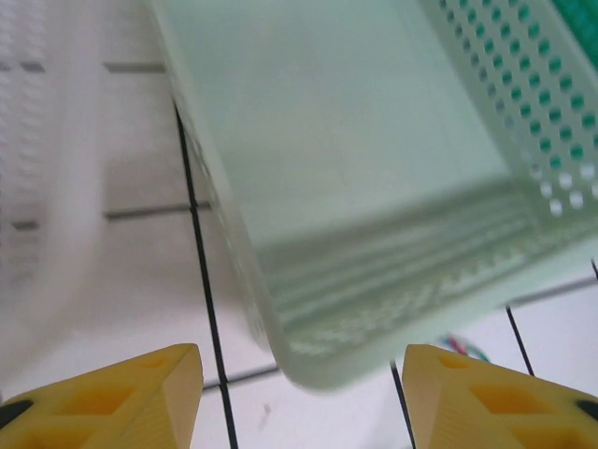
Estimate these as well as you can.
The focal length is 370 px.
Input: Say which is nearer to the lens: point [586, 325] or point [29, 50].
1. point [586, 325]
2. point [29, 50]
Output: 2
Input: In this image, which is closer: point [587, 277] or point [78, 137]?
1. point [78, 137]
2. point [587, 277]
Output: 1
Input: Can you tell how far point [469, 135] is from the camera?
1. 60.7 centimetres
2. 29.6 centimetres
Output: 2
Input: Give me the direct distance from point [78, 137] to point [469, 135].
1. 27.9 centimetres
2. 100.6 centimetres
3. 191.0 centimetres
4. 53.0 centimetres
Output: 1
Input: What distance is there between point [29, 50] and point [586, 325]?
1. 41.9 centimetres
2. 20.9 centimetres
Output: 1
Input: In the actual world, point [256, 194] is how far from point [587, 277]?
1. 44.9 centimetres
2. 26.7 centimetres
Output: 2
